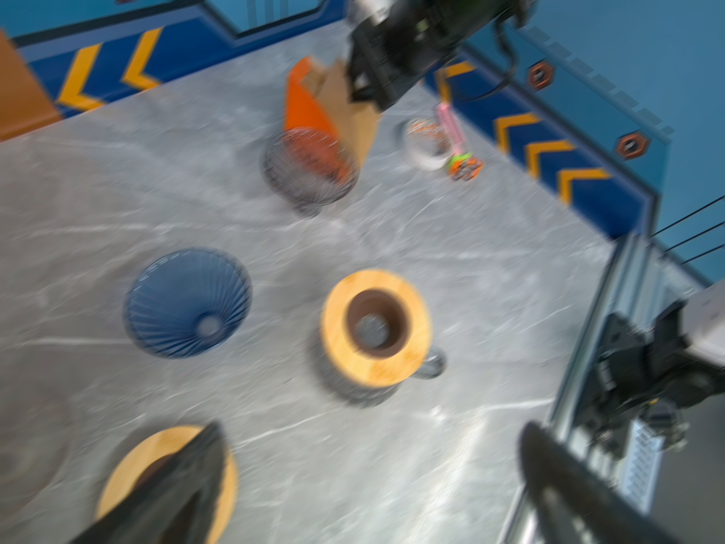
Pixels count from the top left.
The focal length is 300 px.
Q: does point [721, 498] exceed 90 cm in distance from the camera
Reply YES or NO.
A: NO
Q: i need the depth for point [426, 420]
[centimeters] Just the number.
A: 35.3
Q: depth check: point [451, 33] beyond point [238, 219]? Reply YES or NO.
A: NO
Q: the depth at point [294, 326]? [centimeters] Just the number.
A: 36.5
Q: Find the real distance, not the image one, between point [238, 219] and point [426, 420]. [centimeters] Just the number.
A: 33.1
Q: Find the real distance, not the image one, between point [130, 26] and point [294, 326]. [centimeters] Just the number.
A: 44.2
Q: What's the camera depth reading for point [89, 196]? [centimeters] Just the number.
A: 37.5
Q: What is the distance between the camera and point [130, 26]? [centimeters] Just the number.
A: 41.8
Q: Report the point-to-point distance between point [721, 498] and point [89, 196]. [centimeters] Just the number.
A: 88.2
